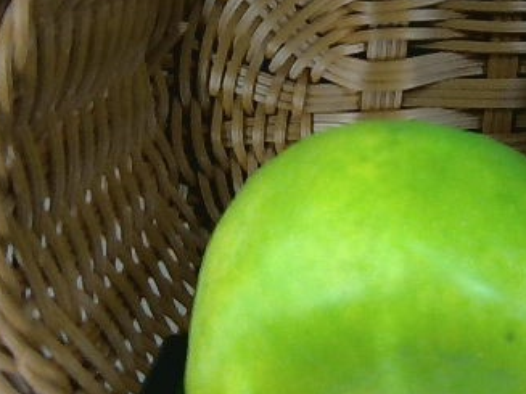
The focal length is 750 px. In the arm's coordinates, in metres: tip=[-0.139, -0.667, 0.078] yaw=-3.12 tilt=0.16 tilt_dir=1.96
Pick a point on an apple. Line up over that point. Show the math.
Apple: at (409, 309)
Where the gripper would land: (370, 228)
Offset right in the image ≈ -0.001 m
Offset up in the image ≈ 0.029 m, after correcting for the viewing angle (in raw pixels, the point is below the landing spot)
Image right, in the arm's axes = (cos(yaw), sin(yaw)) = (cos(-3.12), sin(-3.12)) = (-1.000, -0.022)
Image up, in the arm's axes = (-sin(yaw), cos(yaw)) = (0.022, -1.000)
Move = offset right * image right + offset up * image up = -0.001 * (-1.000, -0.022) + 0.029 * (0.022, -1.000) = (0.002, -0.029) m
Target = tip + move = (-0.139, -0.667) + (0.002, -0.029) = (-0.137, -0.696) m
Length of the move = sqrt(0.002^2 + (-0.029)^2) = 0.029 m
Lined up before the move (within 0.02 m)? 0.029 >= 0.02, so no
